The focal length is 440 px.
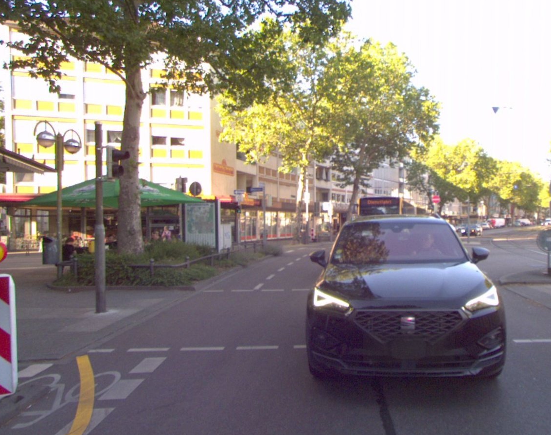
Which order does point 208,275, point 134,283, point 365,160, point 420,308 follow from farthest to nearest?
point 365,160 > point 208,275 > point 134,283 > point 420,308

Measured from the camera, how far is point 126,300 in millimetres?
10324

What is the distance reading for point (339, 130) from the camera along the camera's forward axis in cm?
2861

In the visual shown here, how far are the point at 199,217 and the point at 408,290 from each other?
13921 millimetres

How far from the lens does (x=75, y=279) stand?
11412 mm

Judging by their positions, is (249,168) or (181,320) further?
(249,168)

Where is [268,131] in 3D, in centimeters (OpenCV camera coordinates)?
(-22, -548, 2911)

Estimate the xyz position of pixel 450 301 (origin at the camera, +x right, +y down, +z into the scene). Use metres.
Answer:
(1.60, 0.76, 3.80)

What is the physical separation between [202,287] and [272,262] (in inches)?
289

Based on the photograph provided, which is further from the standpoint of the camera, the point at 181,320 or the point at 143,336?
the point at 181,320

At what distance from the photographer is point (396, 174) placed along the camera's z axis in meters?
76.8

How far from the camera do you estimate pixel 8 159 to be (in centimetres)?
1465

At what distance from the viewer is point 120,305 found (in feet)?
32.1

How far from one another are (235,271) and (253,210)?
26799mm

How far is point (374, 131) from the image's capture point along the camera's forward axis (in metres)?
41.0

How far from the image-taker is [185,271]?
37.8 feet

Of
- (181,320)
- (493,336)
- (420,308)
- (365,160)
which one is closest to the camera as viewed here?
(493,336)

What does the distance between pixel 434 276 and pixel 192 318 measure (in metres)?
5.13

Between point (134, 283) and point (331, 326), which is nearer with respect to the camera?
point (331, 326)

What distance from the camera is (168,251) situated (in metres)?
13.1

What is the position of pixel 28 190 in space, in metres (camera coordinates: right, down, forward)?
(-15.71, -1.65, 31.52)

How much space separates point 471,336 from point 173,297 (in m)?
8.12

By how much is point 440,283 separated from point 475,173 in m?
77.7
